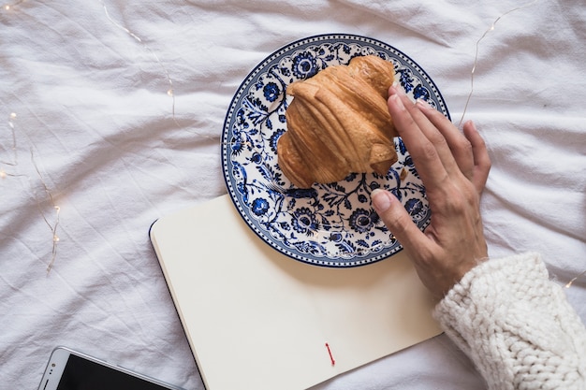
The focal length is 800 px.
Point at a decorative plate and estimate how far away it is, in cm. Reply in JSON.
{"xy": [319, 206], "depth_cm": 68.6}
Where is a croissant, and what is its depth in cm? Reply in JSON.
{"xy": [339, 123], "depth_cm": 62.6}
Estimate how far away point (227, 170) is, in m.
0.670
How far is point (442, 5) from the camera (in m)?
0.701
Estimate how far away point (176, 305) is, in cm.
67.5
